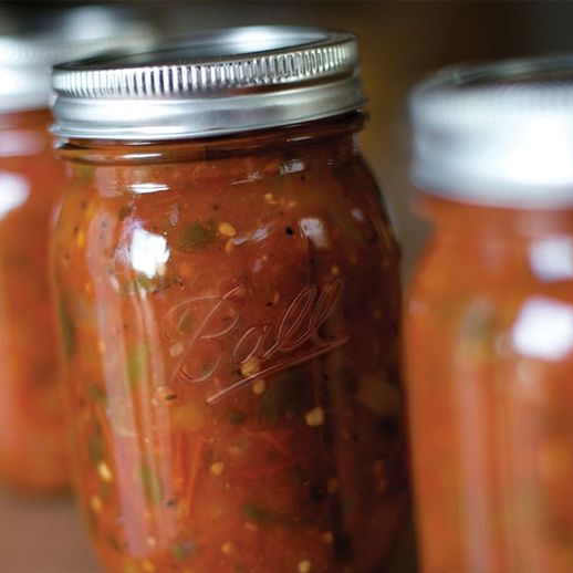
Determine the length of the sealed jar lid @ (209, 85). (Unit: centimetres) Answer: 6.7
